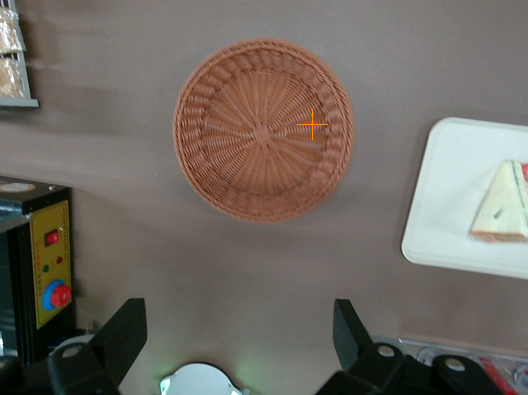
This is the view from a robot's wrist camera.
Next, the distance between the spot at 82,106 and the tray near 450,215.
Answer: approx. 698 millimetres
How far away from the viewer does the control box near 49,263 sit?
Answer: approx. 587 millimetres
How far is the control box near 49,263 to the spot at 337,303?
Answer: approx. 625 millimetres
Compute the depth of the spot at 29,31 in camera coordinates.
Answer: approx. 559 millimetres
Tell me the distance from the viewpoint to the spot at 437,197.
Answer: approx. 566 millimetres
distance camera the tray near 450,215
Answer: approx. 573 millimetres
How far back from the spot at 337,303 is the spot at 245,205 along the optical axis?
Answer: approx. 431 millimetres
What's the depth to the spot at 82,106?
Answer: approx. 584 millimetres
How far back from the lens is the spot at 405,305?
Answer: approx. 627 millimetres
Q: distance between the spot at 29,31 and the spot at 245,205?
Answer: approx. 486 millimetres
